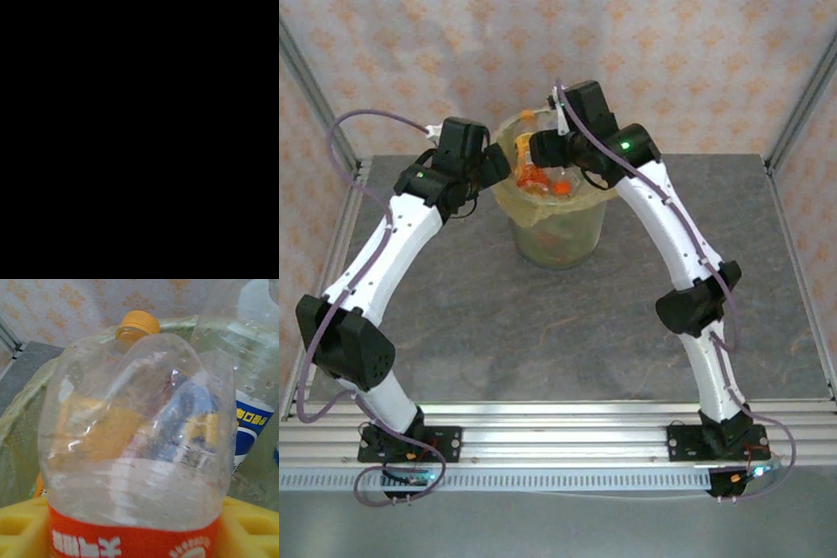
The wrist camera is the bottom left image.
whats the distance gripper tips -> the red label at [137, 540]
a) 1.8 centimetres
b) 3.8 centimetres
b)
